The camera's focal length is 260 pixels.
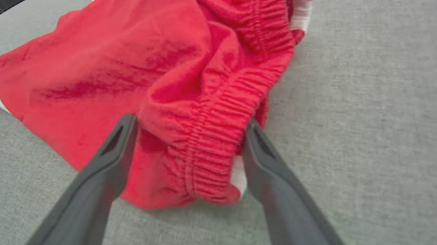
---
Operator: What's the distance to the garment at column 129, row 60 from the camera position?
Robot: Around 6 inches.
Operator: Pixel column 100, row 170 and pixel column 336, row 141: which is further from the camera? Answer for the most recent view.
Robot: I'd go with pixel column 336, row 141.
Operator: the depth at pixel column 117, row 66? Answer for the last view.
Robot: It's 6 inches away.
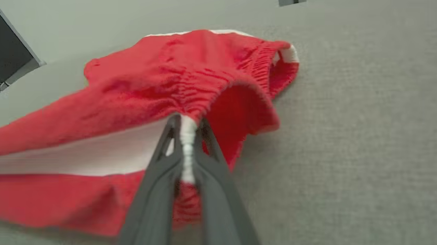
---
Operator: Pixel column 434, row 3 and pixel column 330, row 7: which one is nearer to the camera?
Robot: Should be pixel column 434, row 3.
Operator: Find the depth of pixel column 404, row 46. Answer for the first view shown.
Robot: Looks like 7 inches.
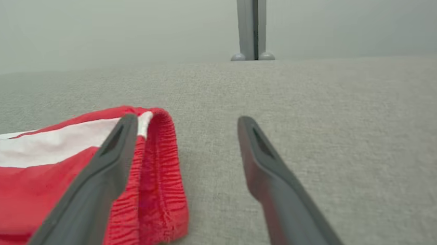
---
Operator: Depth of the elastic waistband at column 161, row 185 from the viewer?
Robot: Its depth is about 7 inches.
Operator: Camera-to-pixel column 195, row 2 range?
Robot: Its depth is about 23 inches.
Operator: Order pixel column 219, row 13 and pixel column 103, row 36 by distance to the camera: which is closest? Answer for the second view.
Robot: It's pixel column 219, row 13.
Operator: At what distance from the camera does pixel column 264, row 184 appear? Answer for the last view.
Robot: Somewhere near 3 inches.
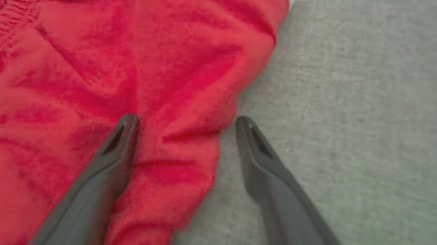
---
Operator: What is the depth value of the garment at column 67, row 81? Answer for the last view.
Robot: The camera is 4 inches from the garment at column 67, row 81.
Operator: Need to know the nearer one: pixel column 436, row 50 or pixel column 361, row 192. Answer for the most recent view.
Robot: Pixel column 361, row 192 is nearer the lens.
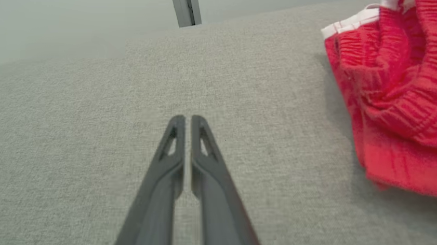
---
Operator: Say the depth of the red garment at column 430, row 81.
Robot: Maybe 5 inches.
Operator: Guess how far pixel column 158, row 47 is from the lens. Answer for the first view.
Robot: I'd say 5 inches.
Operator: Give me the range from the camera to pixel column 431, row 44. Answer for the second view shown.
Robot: That's 8 inches.
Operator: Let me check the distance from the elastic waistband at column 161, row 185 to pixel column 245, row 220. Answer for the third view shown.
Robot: approx 2 inches
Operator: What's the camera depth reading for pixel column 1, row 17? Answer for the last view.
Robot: Pixel column 1, row 17 sits about 25 inches away.
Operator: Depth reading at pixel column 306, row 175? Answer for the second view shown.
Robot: Maybe 6 inches.
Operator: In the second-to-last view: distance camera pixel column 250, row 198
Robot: Pixel column 250, row 198 sits about 3 inches away.
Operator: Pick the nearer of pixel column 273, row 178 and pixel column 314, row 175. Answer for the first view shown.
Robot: Pixel column 273, row 178 is closer.
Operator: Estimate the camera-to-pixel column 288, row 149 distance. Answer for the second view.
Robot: Approximately 7 inches.
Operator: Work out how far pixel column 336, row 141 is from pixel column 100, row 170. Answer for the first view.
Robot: 4 inches
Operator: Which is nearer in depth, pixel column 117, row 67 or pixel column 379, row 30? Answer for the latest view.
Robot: Pixel column 379, row 30 is nearer the lens.
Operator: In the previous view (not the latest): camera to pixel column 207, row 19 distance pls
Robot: It's 3 inches away.
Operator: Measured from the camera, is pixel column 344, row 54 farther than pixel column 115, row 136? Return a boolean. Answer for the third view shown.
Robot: True
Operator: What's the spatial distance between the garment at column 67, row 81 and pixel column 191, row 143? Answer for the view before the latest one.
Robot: I get 2 inches.
